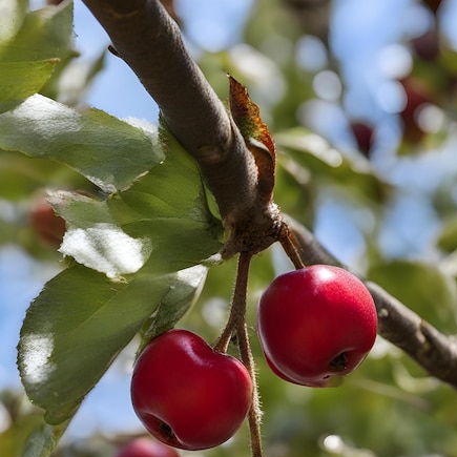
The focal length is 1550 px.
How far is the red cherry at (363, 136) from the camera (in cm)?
159.3
